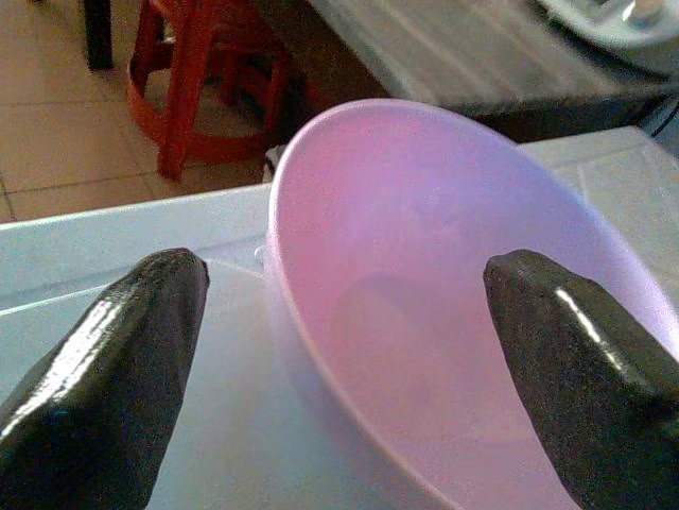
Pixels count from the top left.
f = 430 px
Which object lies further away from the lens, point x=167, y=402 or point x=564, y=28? Point x=564, y=28.
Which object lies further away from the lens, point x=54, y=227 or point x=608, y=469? Point x=54, y=227.
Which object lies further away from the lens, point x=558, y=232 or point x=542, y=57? Point x=542, y=57.
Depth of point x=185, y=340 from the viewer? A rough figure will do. 84 mm.
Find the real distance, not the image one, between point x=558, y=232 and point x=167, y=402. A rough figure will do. 154 mm.
